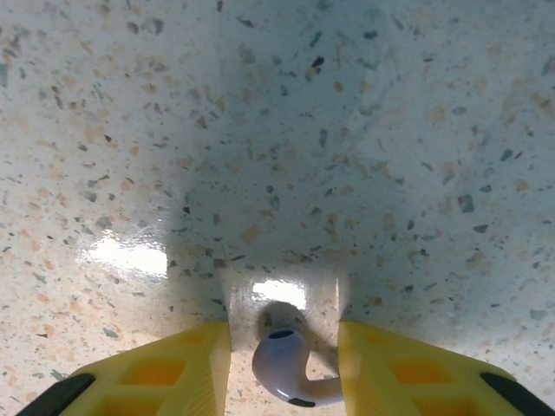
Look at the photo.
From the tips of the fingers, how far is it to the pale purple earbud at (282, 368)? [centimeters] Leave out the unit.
1.0

